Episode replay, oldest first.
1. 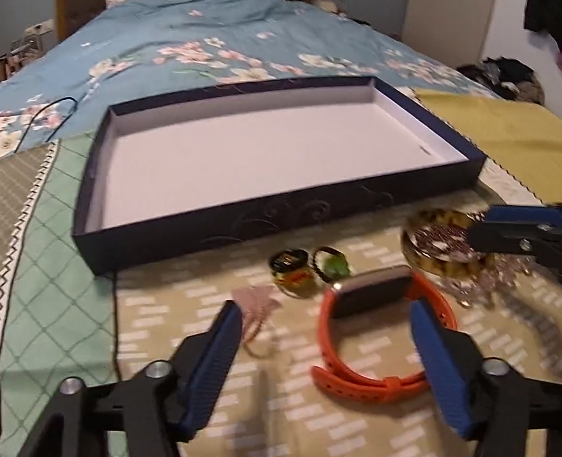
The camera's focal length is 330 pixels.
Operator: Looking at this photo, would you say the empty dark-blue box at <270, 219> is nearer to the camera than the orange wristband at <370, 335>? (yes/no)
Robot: no
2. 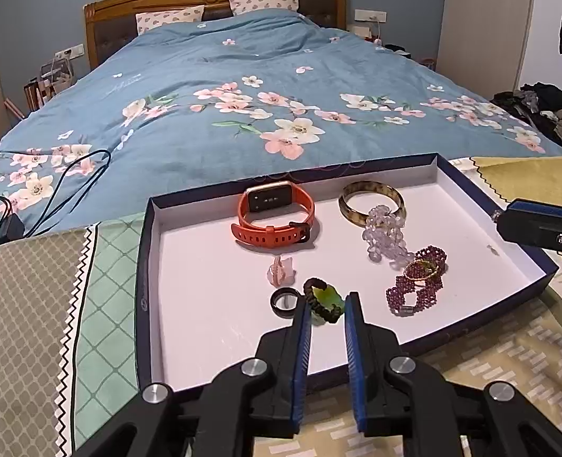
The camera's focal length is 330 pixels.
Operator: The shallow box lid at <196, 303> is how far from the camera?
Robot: 22.5 cm
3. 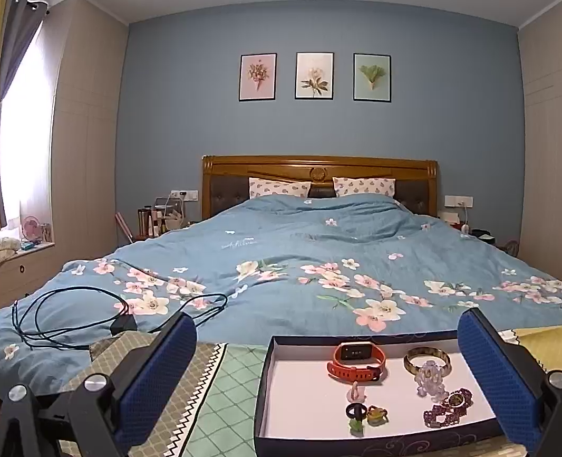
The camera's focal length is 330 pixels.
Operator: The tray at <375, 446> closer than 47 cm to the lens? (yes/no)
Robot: yes
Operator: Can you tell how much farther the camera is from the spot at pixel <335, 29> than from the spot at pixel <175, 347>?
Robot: 214.9 cm
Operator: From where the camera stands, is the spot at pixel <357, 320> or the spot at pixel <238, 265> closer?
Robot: the spot at pixel <357, 320>
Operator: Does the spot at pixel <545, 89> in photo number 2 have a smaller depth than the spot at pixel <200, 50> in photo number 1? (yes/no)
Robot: no
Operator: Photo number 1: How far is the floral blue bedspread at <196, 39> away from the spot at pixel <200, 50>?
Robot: 13.0 cm
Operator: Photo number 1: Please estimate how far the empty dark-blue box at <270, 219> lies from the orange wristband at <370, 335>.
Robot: 8.5 cm
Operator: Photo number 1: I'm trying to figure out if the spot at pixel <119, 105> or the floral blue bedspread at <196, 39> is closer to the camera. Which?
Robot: the spot at pixel <119, 105>
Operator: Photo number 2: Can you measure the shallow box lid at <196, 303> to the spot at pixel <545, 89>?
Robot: 189.5 cm
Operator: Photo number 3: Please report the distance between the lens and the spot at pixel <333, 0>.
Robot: 220.5 cm
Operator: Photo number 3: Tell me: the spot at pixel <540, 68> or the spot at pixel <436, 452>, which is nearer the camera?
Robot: the spot at pixel <436, 452>
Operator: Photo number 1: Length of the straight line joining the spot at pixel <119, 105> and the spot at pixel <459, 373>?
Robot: 33.4 cm
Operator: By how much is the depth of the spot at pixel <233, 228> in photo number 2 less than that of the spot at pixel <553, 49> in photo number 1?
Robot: 78.6 cm
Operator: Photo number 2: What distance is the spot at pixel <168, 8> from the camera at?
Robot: 163.8 cm
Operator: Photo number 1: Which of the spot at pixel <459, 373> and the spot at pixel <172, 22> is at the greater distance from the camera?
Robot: the spot at pixel <172, 22>
